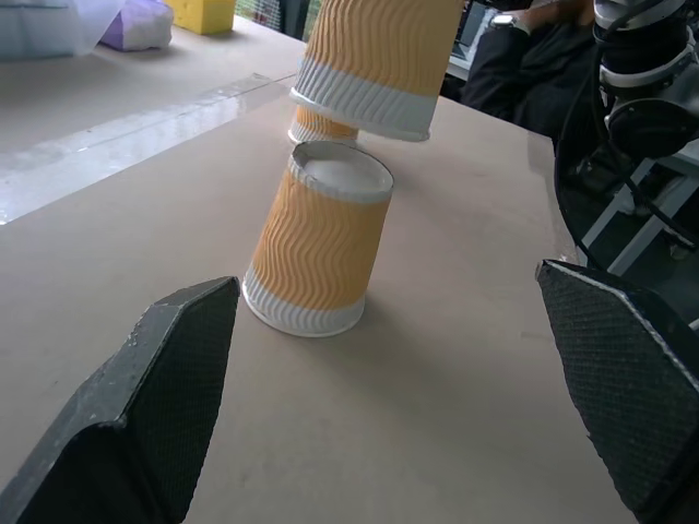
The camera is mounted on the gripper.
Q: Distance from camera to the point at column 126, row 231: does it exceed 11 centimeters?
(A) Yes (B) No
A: A
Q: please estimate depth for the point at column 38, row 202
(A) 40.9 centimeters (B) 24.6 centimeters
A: B
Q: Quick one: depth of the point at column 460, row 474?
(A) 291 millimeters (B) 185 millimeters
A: B
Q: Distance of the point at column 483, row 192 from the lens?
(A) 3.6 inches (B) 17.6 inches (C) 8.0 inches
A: B
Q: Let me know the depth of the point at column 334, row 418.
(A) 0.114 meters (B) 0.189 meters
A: B
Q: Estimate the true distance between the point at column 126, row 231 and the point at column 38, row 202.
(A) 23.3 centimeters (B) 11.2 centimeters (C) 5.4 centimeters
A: C
